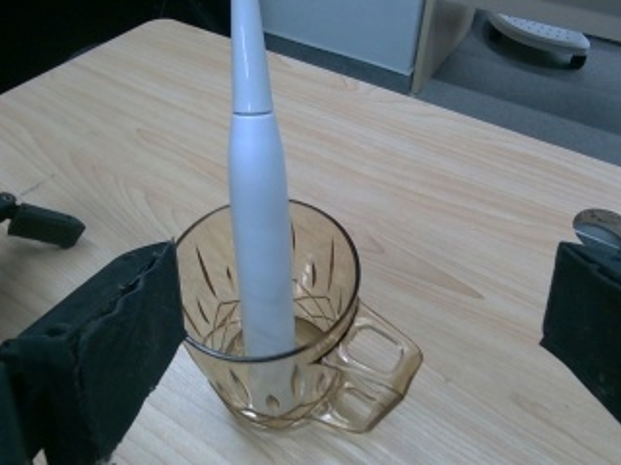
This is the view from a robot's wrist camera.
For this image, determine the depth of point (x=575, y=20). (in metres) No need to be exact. 1.05
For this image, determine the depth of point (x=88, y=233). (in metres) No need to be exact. 0.31
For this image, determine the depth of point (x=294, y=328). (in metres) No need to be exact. 0.20
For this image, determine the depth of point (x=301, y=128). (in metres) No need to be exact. 0.38
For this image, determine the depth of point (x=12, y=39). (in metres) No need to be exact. 1.27
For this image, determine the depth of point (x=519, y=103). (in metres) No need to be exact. 1.39
